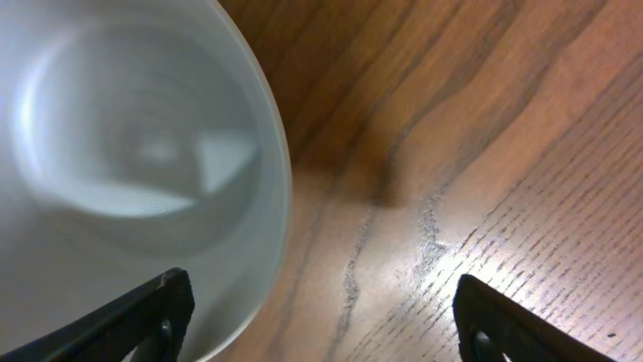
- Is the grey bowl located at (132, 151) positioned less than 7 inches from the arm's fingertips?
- Yes
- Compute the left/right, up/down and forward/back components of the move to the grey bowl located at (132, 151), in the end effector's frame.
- 2.8 inches to the left, 1.2 inches up, 1.7 inches forward
